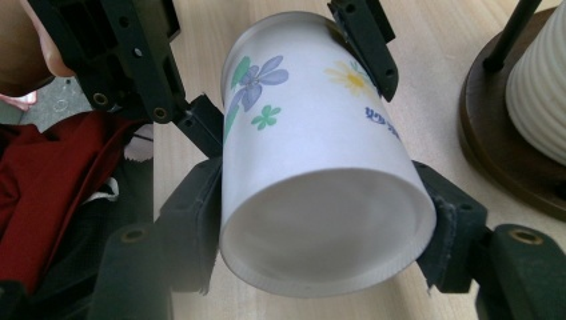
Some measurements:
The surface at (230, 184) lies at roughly 64 mm from the camera.
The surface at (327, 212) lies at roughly 61 mm from the camera.
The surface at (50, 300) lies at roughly 204 mm from the camera.
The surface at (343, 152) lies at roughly 54 mm from the camera.
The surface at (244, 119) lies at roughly 72 mm from the camera.
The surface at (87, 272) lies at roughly 214 mm from the camera.
